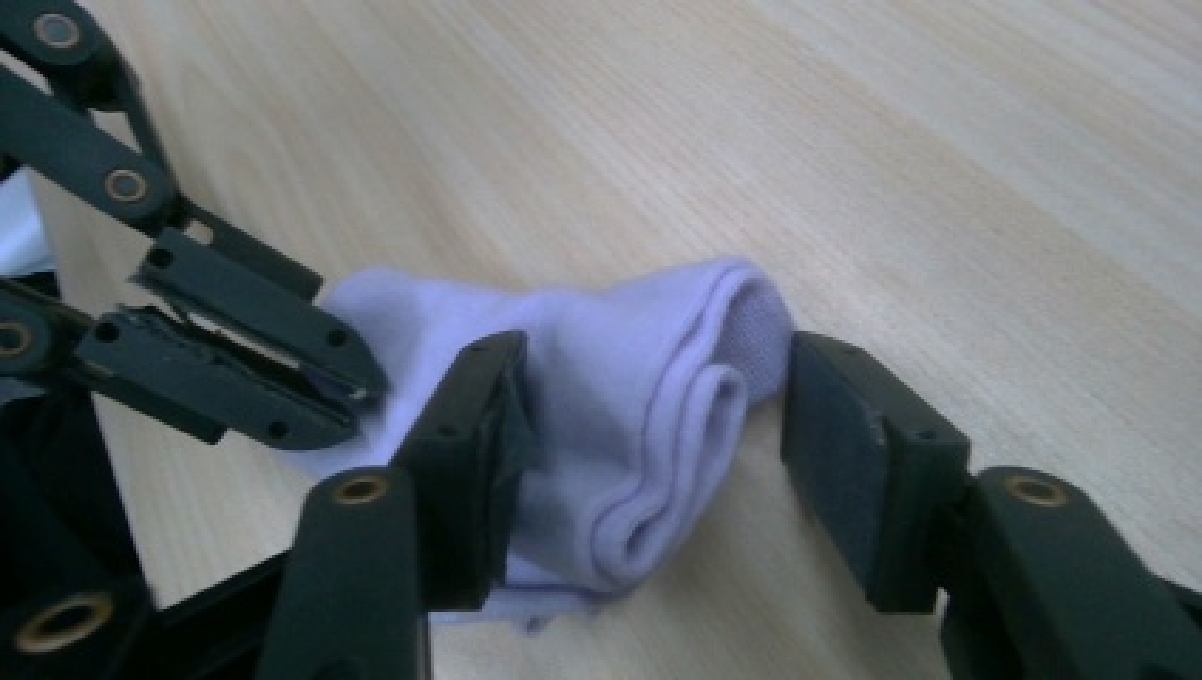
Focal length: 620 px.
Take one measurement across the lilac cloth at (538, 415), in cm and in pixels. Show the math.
Physical size: about 5.5 cm
Opposite edges: (535, 293), (545, 616)
Size in the image = sqrt((545 - 535)^2 + (616 - 293)^2) = 323 px
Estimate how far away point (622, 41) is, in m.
0.150
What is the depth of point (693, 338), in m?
0.083
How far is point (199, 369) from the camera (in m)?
0.093
